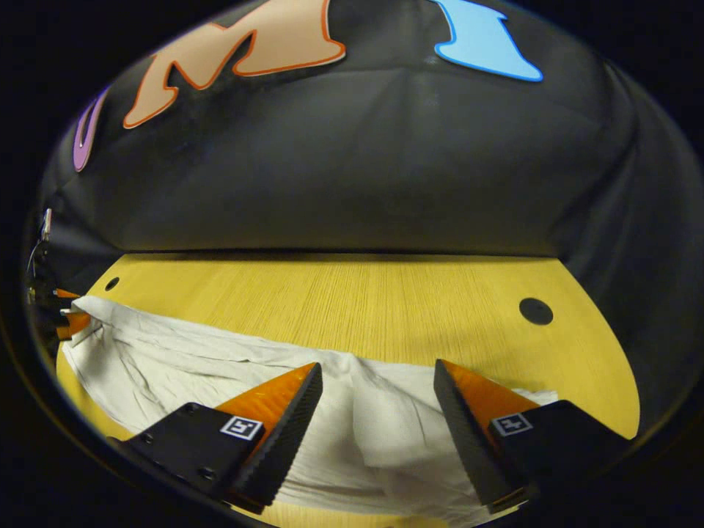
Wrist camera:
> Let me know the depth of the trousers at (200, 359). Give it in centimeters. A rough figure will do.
about 19 cm
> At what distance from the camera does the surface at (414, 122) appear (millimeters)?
about 210 mm
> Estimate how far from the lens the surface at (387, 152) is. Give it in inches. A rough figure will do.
about 9 in
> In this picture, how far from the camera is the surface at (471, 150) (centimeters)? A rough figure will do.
about 22 cm
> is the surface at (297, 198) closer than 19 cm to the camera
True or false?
false
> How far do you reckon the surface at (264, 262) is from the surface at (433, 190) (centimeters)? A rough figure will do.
about 26 cm
